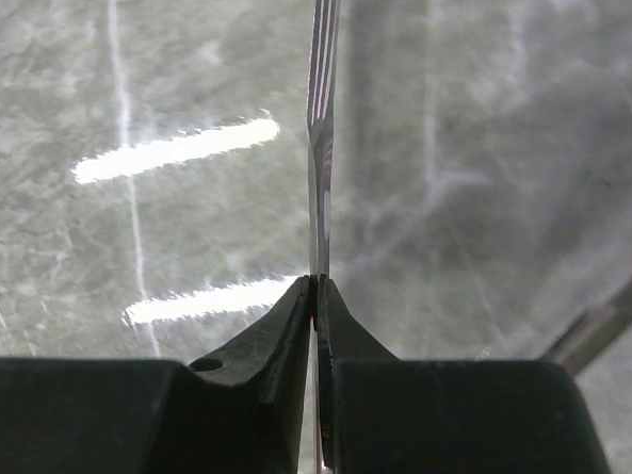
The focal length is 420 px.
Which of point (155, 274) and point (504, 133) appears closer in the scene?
point (504, 133)

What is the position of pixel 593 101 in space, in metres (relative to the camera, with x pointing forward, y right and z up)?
(0.138, 0.095, 0.046)

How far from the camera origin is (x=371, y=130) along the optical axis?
151mm

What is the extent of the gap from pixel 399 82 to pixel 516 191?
58mm

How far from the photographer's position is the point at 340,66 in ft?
0.477

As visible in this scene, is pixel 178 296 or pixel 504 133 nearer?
pixel 504 133

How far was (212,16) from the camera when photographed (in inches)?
5.73

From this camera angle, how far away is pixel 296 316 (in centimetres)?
10.4

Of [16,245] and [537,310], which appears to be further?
[16,245]

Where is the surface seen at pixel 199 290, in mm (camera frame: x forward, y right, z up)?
(181, -50, -23)

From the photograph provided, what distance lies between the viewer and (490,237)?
0.158 m

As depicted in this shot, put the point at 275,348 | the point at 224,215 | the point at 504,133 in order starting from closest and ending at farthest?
the point at 275,348, the point at 504,133, the point at 224,215

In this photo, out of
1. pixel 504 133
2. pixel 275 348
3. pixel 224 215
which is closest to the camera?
pixel 275 348

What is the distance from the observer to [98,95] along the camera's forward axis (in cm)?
16.0

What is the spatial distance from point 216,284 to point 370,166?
81 millimetres

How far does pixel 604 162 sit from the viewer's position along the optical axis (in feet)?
0.473

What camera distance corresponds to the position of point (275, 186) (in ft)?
0.533

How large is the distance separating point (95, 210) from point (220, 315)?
6.8cm

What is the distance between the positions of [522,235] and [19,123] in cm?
20.1

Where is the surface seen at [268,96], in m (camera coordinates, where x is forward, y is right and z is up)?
(0.152, -0.017, 0.051)

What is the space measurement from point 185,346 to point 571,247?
0.167 meters

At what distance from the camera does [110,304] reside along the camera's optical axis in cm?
19.0

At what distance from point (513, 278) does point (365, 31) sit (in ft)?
0.353
